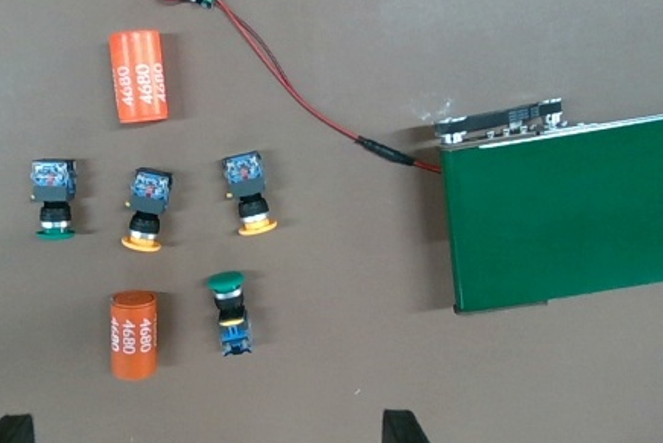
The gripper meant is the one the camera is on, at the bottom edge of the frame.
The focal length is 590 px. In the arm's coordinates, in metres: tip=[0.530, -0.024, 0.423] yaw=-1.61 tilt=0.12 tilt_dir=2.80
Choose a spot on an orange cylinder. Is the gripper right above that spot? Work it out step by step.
Orange cylinder: at (134, 50)
Where the gripper would land: (253, 183)
Error right in the picture ≈ -0.105 m
Error up in the picture ≈ 0.125 m
Picture right, in the arm's axes = (cos(yaw), sin(yaw)) = (cos(-1.61), sin(-1.61)) = (-0.039, -0.999)
Picture up, in the arm's axes = (-sin(yaw), cos(yaw)) = (0.999, -0.039)
Move = error right * picture right + error up * picture up = -0.105 * (-0.039, -0.999) + 0.125 * (0.999, -0.039) = (0.129, 0.100) m
New position = tip + move = (0.530, -0.024) + (0.129, 0.100) = (0.659, 0.076) m
Distance to move = sqrt(0.129^2 + 0.100^2) = 0.163 m
Lined up (within 0.02 m)? 0.163 >= 0.02, so no
